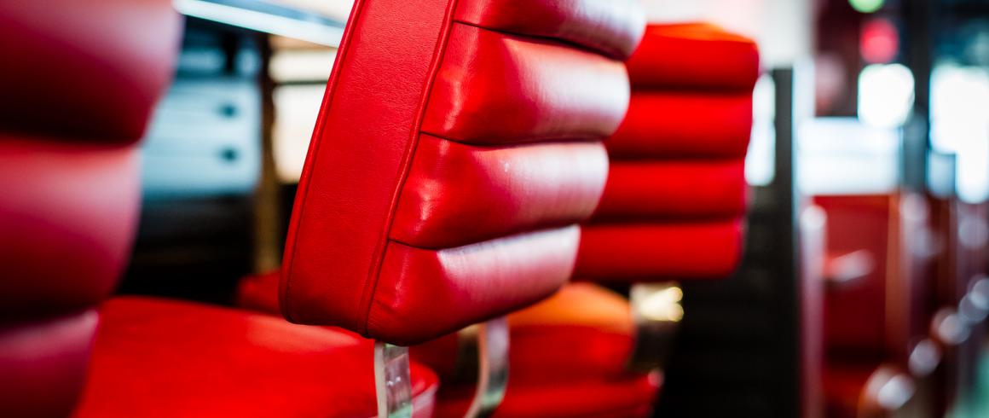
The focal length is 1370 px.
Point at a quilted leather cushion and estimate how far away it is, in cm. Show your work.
Location: (675, 160)
Edge pixels: (646, 280), (711, 26)
Size in pixels = sqrt((711 - 646)^2 + (280 - 26)^2) = 262 px
Real size: about 34.0 cm
Distance from the camera = focal length * real size / size in pixels = 1370 * 34.0 / 262 = 177.8 cm
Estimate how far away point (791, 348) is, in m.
2.66
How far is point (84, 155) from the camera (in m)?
1.11
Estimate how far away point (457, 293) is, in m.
1.26
